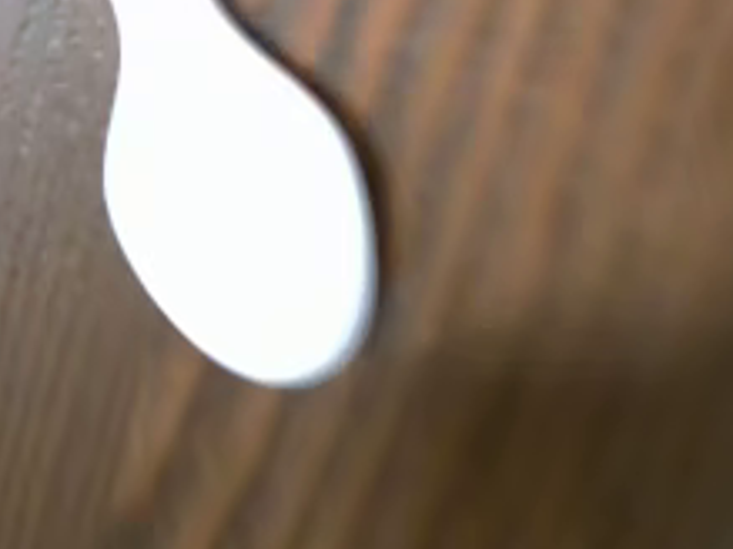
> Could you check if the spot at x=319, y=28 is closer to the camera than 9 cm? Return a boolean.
False
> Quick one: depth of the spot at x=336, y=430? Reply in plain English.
The camera is separated from the spot at x=336, y=430 by 17.9 cm.
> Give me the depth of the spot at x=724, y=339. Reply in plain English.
The camera's distance to the spot at x=724, y=339 comes out to 18.0 cm.
